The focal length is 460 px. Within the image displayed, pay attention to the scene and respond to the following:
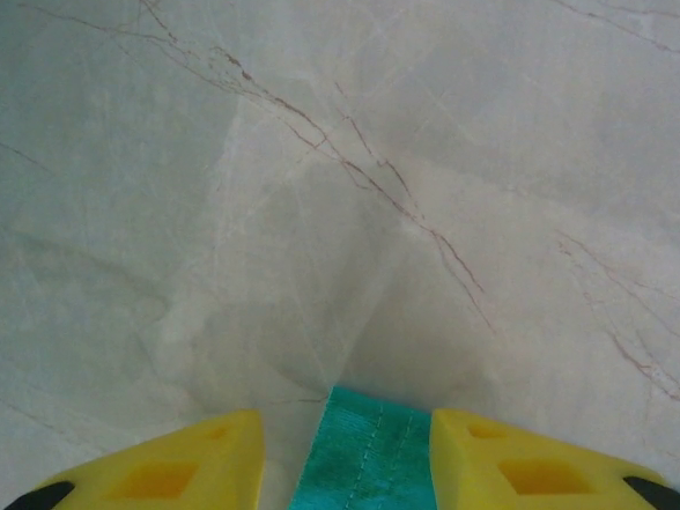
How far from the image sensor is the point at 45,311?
0.096 meters

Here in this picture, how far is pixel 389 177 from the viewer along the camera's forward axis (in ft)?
0.309

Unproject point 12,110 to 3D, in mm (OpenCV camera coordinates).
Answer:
(-66, -29, 92)

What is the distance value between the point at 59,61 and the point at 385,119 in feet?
0.218

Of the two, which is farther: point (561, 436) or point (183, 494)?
point (561, 436)

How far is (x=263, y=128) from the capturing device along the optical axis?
0.305 ft

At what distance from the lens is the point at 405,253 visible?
0.314 feet

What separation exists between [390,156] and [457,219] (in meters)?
0.019

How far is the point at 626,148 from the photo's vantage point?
0.094 m

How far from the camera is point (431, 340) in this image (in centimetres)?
9.8

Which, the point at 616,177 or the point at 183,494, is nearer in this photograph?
the point at 183,494

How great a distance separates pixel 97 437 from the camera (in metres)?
0.098

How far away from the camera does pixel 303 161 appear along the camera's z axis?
0.094 m

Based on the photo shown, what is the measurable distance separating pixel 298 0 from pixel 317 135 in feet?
0.088

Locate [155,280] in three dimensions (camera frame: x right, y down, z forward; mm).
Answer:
(-39, 5, 95)

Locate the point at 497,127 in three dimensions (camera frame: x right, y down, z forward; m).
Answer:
(0.033, -0.026, 0.094)

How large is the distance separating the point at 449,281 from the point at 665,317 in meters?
0.049

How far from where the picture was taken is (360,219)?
0.095m

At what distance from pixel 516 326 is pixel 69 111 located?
103mm

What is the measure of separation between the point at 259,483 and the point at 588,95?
10.4cm
